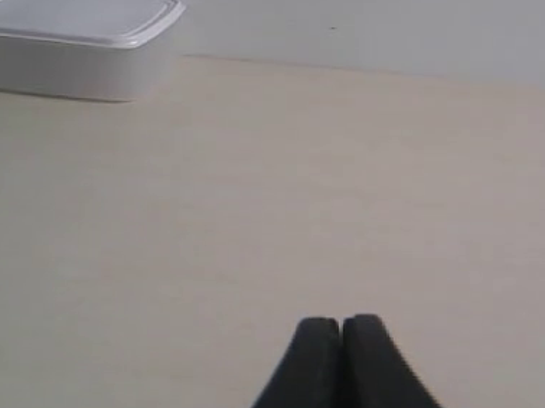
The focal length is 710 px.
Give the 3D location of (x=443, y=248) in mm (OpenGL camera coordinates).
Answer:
(111, -29, -456)

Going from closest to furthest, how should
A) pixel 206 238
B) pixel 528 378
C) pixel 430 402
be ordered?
pixel 430 402 → pixel 528 378 → pixel 206 238

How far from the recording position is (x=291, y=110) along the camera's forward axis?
621mm

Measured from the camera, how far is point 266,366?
377 mm

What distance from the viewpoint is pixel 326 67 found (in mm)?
700

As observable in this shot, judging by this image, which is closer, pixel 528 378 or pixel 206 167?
pixel 528 378

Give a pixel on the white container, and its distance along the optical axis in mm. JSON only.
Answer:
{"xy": [65, 39], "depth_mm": 608}

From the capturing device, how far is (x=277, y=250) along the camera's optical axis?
18.00 inches

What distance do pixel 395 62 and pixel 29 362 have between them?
44.3 centimetres

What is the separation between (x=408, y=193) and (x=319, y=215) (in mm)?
72

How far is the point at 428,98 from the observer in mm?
641

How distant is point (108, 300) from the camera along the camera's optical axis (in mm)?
421

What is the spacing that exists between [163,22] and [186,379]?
0.39 m

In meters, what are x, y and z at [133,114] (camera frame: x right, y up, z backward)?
(-0.118, 0.076, -0.613)

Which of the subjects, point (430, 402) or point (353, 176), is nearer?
point (430, 402)

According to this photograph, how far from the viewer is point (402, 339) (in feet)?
1.28

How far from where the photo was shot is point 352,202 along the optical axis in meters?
0.50
